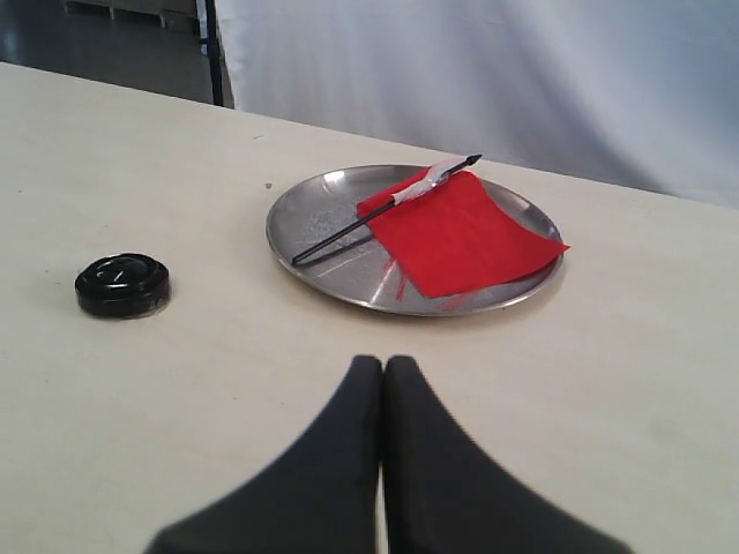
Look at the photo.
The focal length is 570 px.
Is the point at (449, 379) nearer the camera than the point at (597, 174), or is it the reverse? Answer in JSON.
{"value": "point at (449, 379)"}
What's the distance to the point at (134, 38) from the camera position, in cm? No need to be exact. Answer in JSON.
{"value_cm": 447}
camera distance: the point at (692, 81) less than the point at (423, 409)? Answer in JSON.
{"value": false}
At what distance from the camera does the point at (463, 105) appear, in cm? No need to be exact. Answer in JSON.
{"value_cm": 111}
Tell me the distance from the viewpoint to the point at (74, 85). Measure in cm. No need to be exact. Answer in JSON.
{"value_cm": 86}
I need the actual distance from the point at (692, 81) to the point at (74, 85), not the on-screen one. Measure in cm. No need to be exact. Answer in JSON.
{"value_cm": 100}
